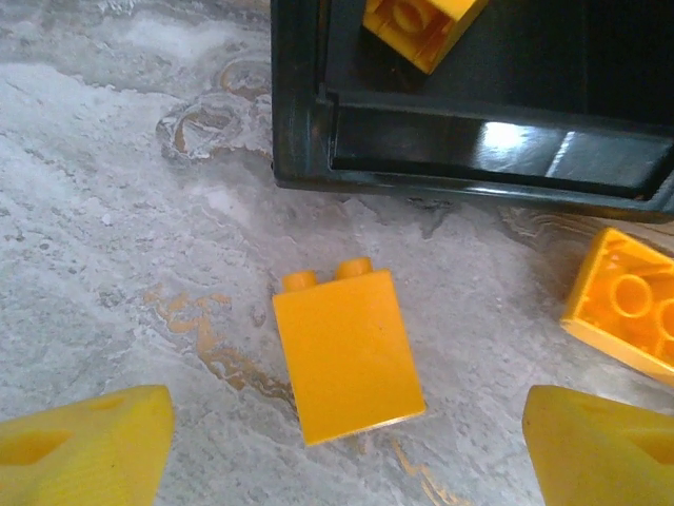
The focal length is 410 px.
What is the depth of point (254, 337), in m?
0.134
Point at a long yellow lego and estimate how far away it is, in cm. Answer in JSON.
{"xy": [354, 380], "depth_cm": 10.6}
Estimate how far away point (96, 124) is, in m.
0.140
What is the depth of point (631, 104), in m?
0.129
